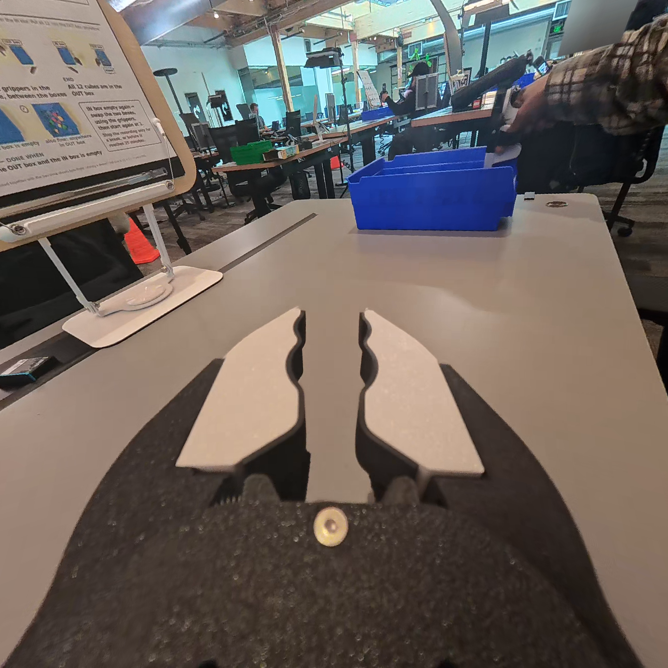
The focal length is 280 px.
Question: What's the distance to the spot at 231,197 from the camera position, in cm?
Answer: I'd say 497.5 centimetres.

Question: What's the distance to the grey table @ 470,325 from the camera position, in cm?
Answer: I'd say 31.0 centimetres.

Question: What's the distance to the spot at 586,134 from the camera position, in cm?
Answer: I'd say 142.8 centimetres.

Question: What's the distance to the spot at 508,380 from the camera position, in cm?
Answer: I'd say 24.5 centimetres.

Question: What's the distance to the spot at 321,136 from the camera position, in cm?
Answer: I'd say 283.8 centimetres.

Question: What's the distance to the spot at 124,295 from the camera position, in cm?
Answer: I'd say 50.1 centimetres.

